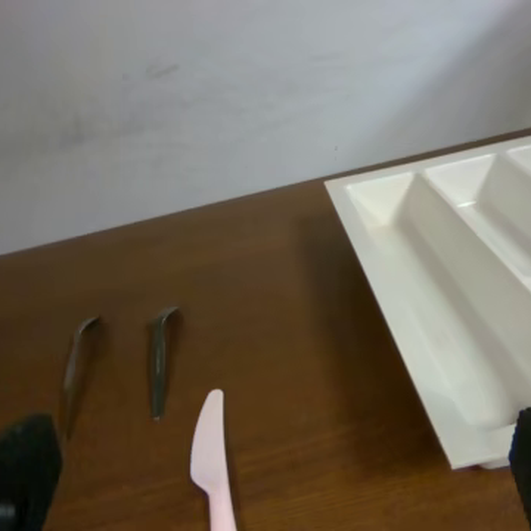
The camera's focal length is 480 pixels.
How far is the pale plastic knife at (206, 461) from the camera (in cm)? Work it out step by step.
Actual size ≈ 2.2 cm
Endpoints: (191, 463), (226, 460)
Apparent size = √((226 - 191)² + (463 - 460)²) = 35 px
Depth = focal length · actual size / apparent size = 480 · 2.2 / 35 = 30.2 cm
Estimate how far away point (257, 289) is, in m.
0.44
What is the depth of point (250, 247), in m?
0.50
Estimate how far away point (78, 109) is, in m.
0.53
